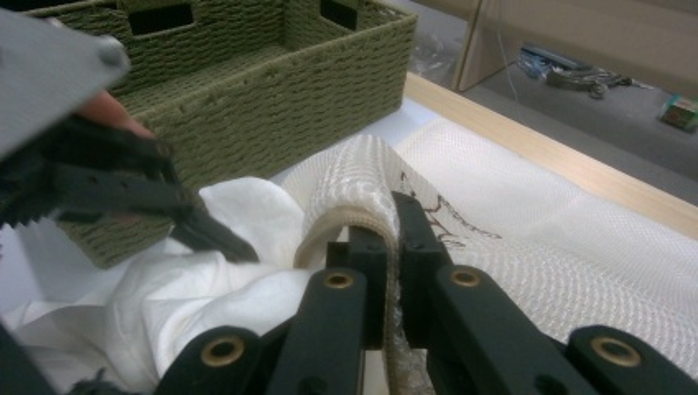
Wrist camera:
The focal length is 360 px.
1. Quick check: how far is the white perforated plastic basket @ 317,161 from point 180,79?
no white perforated plastic basket in this image
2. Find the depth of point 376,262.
roughly 8.0 centimetres
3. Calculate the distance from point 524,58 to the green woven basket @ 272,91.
roughly 237.6 centimetres
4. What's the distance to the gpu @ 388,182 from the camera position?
not in frame
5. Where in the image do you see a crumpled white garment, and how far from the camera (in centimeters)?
206,288, 17.1 centimetres
